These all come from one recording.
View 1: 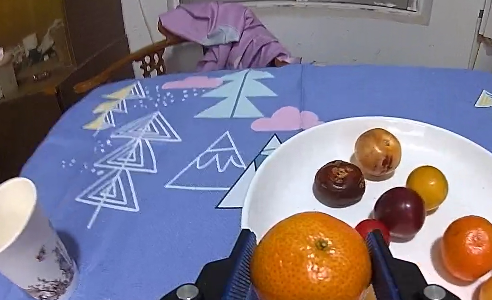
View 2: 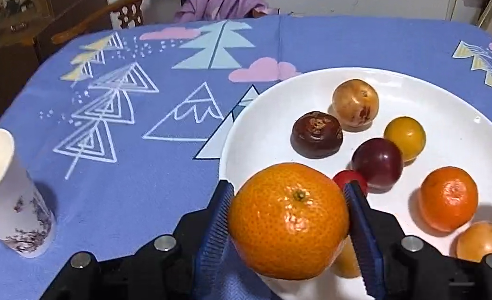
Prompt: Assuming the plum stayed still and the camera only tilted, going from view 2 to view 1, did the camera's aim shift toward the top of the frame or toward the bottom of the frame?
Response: toward the top of the frame

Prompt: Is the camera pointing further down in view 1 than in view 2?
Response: no

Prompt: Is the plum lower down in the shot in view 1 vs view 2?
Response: yes

